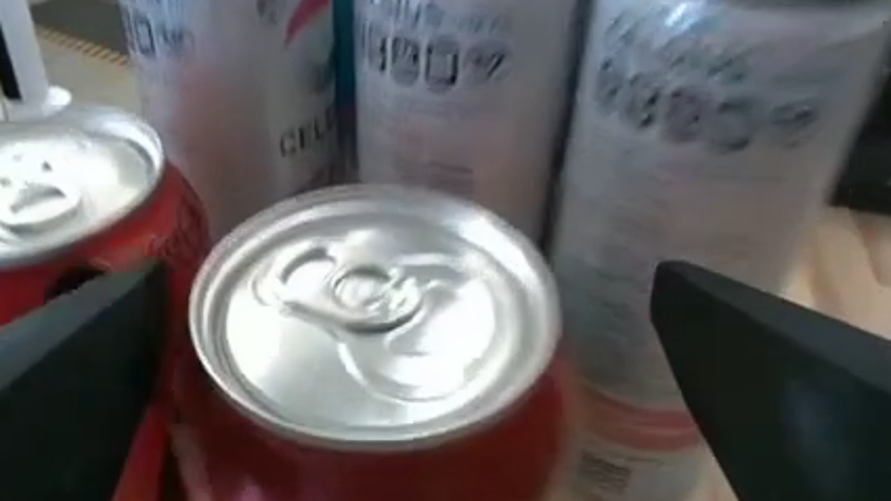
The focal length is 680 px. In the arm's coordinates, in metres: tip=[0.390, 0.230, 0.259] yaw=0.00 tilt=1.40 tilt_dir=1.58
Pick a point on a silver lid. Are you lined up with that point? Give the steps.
Silver lid: at (376, 311)
Where the gripper would land, going straight down: (414, 288)
Gap right in the picture ≈ -0.007 m
Gap up in the picture ≈ -0.010 m
Picture right, in the arm's axes = (cos(yaw), sin(yaw)) = (cos(0.00), sin(0.00)) = (1.000, 0.000)
Picture up, in the arm's axes = (-sin(yaw), cos(yaw)) = (0.000, 1.000)
Move = gap right · picture right + gap up · picture up = -0.007 · (1.000, 0.000) + (-0.010) · (0.000, 1.000) = (-0.007, -0.010) m
Target = tip + move = (0.390, 0.230) + (-0.007, -0.010) = (0.383, 0.220) m
Length of the move = √((-0.007)² + (-0.010)²) = 0.012 m
Lined up (within 0.02 m)? 0.012 < 0.02, so yes
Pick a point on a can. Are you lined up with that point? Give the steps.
Can: at (749, 15)
Where the gripper would land, going straight down: (414, 288)
Gap right in the picture ≈ 0.062 m
Gap up in the picture ≈ 0.033 m
Picture right, in the arm's axes = (cos(yaw), sin(yaw)) = (cos(0.00), sin(0.00)) = (1.000, 0.000)
Picture up, in the arm's axes = (-sin(yaw), cos(yaw)) = (0.000, 1.000)
Move = gap right · picture right + gap up · picture up = 0.062 · (1.000, 0.000) + 0.033 · (0.000, 1.000) = (0.062, 0.033) m
Target = tip + move = (0.390, 0.230) + (0.062, 0.033) = (0.452, 0.263) m
Length of the move = √(0.062² + 0.033²) = 0.070 m
Lined up (within 0.02 m)? 0.070 ≥ 0.02, so no
